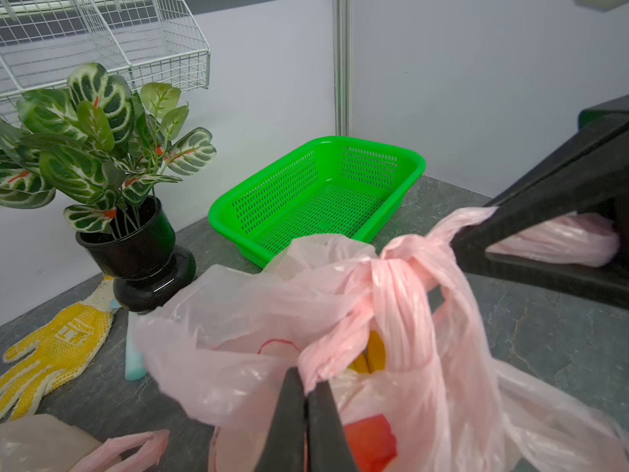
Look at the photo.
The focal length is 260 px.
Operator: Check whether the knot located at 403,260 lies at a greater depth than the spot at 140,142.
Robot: No.
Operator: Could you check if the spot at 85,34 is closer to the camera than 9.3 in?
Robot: No.
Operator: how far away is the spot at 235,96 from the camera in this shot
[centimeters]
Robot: 57.6 cm.
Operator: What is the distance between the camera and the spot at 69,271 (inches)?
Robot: 18.6 in.
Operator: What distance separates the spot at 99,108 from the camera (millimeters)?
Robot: 214 mm.
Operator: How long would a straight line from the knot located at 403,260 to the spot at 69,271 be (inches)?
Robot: 24.5 in.
